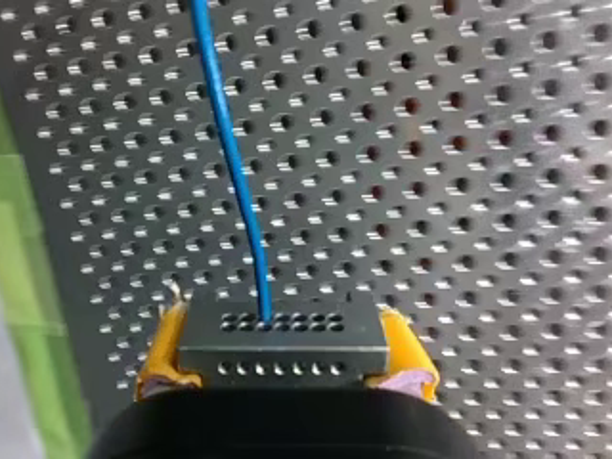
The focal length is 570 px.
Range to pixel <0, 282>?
0.347 m
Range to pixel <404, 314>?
0.311 m
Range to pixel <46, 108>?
0.302 m
